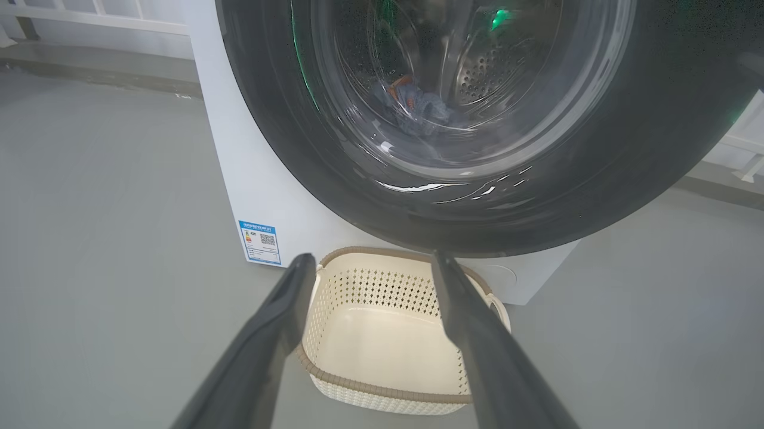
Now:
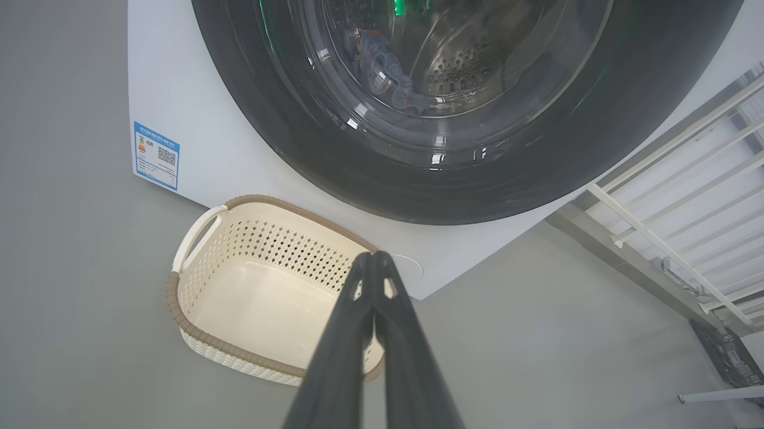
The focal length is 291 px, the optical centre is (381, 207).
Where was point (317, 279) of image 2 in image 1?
[414, 309]
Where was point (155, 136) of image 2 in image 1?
[255, 226]
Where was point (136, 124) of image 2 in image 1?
[240, 222]
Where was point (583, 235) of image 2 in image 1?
[699, 184]
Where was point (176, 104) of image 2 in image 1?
[263, 197]
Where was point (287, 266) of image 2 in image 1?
[384, 303]
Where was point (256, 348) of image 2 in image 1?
[379, 384]
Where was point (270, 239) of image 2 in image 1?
[363, 284]
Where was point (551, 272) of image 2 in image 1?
[673, 237]
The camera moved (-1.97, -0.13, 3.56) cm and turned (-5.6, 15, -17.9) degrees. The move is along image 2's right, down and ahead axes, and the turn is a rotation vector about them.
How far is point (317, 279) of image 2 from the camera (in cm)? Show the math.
Match in image 1: (414, 309)
Lens distortion: small
Without the rotation = (414, 309) rotated by (5.6, -15, 17.9) degrees = (310, 273)
Shift in x = 310 − 317 = -7 px, too small to triangulate
Depth by eye ≈ 52.4 cm
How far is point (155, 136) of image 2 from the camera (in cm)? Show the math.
Match in image 1: (255, 226)
Lens distortion: small
Without the rotation = (255, 226) rotated by (5.6, -15, 17.9) degrees = (156, 139)
Shift in y = 139 − 136 = 3 px, too small to triangulate
Depth by eye ≈ 39.4 cm
